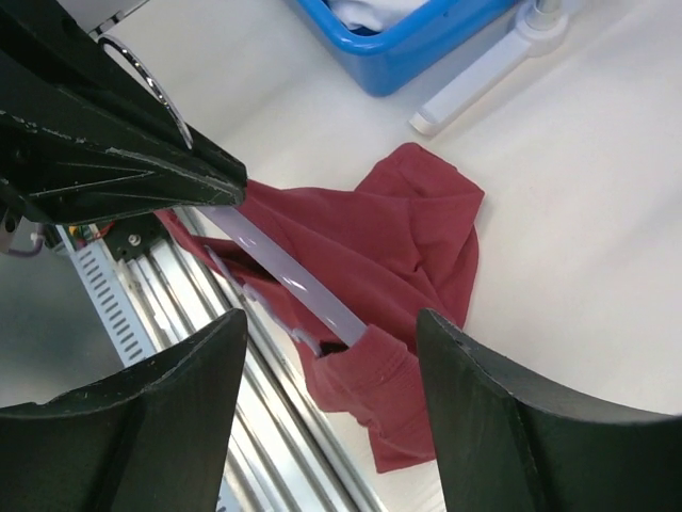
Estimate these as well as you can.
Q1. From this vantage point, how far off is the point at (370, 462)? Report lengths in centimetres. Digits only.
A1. 39.8

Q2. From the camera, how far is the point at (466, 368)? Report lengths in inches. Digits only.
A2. 3.6

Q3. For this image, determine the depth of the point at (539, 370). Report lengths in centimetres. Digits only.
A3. 39.4

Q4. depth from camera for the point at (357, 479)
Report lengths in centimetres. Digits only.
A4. 39.6

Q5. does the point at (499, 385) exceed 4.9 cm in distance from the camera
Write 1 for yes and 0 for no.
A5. 1

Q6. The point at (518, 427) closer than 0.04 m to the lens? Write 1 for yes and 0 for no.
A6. 0

